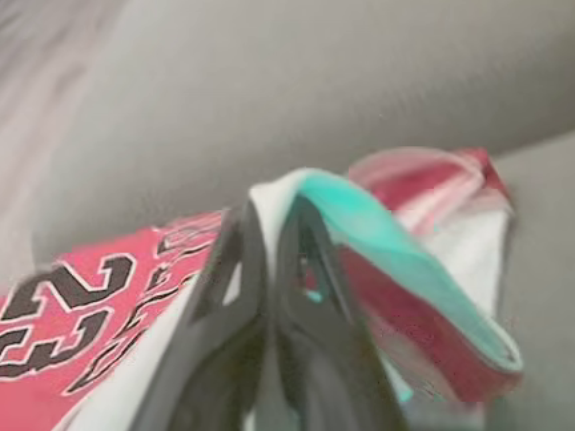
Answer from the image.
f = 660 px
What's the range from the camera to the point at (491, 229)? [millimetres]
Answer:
Roughly 305 mm from the viewpoint.
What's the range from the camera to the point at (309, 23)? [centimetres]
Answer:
Looks like 61.7 cm.
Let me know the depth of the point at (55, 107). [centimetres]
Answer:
That's 186.2 cm.
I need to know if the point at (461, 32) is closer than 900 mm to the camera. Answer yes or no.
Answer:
yes
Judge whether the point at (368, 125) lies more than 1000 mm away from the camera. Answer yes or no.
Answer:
no
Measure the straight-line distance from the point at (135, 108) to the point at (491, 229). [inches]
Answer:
About 16.9 in, straight-line.
